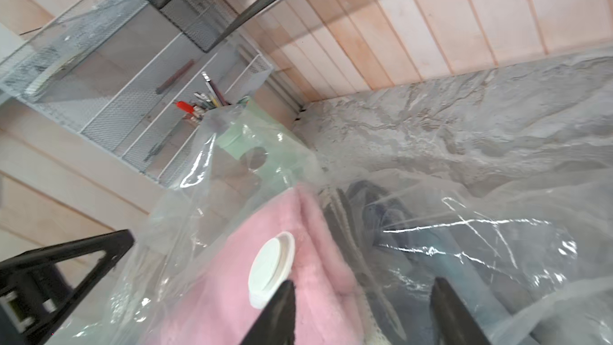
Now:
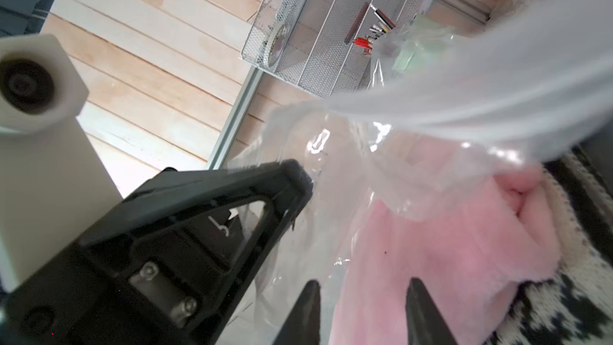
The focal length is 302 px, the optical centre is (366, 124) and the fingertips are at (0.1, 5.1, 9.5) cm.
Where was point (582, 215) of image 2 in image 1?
[373, 307]
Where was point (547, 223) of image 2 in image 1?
[357, 315]
